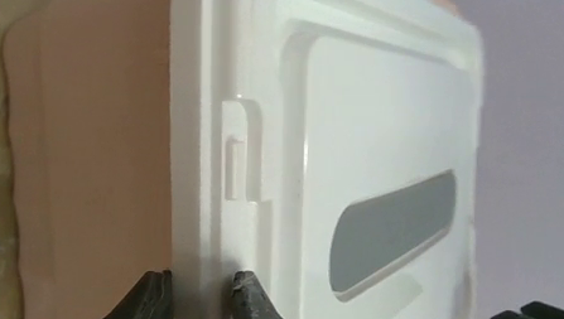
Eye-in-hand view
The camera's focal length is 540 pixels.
- est. distance the spot at pixel column 196, row 271 to the spot at pixel column 70, row 17 (millimetres): 119
- the spot at pixel column 57, row 143 camera depth (millimetres): 215
- nearer to lens (the spot at pixel column 61, row 30 / the spot at pixel column 273, row 213): spot at pixel column 273, row 213
- the spot at pixel column 261, row 259 z distance from camera (millimetres): 153
- distance between the spot at pixel column 261, row 259 and the spot at pixel column 57, row 143 (millimetres): 112
- the spot at pixel column 196, row 271 observed depth (millimetres): 137
